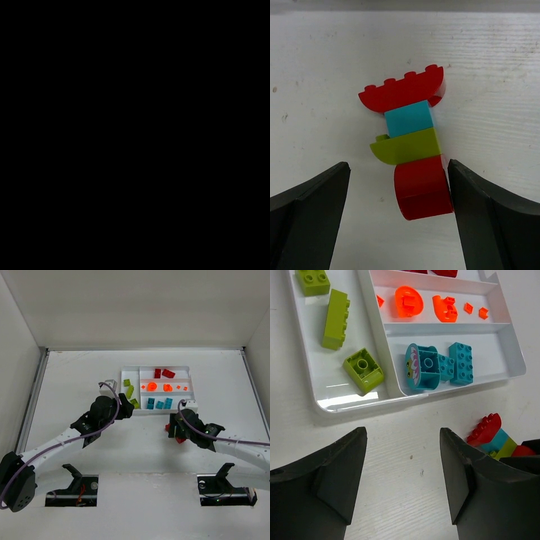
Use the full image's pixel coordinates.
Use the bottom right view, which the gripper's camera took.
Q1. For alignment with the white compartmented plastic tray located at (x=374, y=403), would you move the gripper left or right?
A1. left

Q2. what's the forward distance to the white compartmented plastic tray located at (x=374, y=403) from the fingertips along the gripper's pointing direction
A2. 76 millimetres

